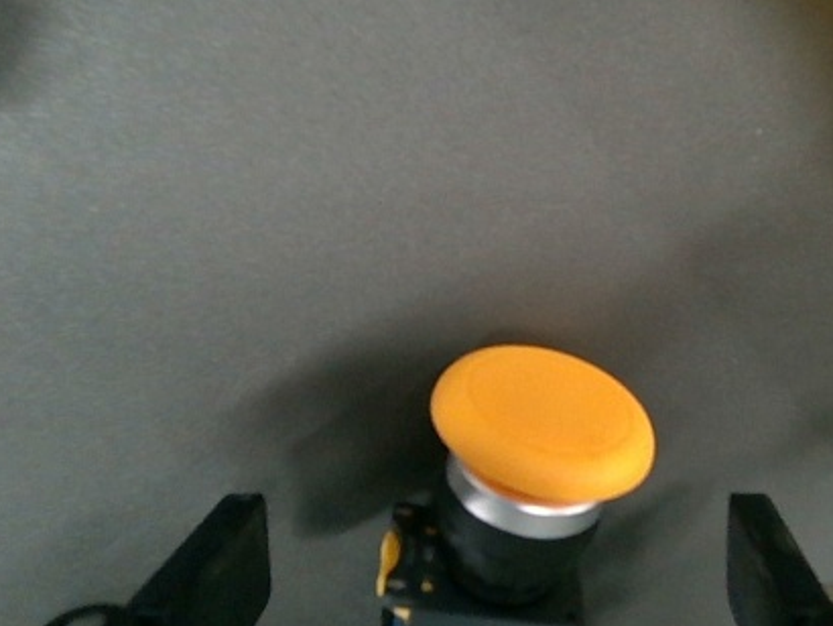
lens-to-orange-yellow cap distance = 0.129 meters.
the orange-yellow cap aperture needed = 0.036 meters.
